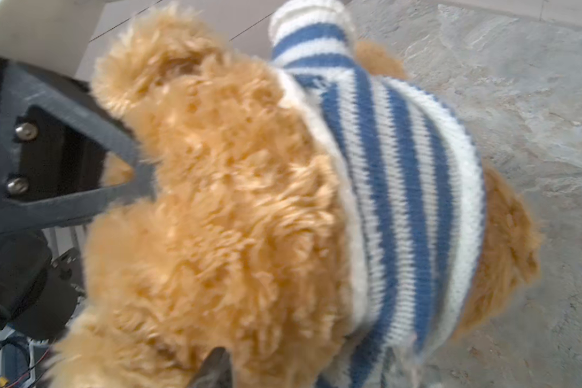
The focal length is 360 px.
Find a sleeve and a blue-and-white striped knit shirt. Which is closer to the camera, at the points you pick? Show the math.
Sleeve: at (313, 34), depth ≈ 15.0 cm
Blue-and-white striped knit shirt: at (395, 139), depth ≈ 12.0 cm
Depths: 12.0 < 15.0
Closer to the camera: blue-and-white striped knit shirt
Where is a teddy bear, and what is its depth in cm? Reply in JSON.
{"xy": [331, 234], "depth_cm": 10.8}
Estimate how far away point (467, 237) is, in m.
0.122
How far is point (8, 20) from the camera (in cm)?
16.1
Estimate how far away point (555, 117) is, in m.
0.425
